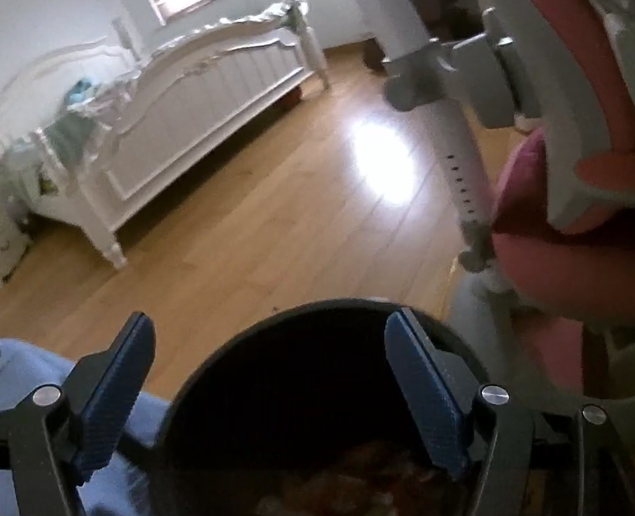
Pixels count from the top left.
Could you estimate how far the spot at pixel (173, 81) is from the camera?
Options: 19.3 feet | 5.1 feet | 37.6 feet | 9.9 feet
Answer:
5.1 feet
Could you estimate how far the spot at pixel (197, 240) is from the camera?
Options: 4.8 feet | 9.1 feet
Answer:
4.8 feet
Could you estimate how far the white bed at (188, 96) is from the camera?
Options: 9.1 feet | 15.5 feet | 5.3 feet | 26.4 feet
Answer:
5.3 feet
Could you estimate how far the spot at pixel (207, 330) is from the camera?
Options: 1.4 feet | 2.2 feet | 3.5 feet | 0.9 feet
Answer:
3.5 feet
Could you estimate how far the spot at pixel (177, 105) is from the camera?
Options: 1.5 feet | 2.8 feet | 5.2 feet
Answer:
5.2 feet
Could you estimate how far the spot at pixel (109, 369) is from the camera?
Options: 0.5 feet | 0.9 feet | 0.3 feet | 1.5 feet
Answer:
0.3 feet
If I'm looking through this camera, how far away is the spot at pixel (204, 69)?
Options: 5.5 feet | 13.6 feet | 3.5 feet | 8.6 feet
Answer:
5.5 feet
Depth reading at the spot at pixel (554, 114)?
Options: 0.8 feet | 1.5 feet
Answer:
0.8 feet
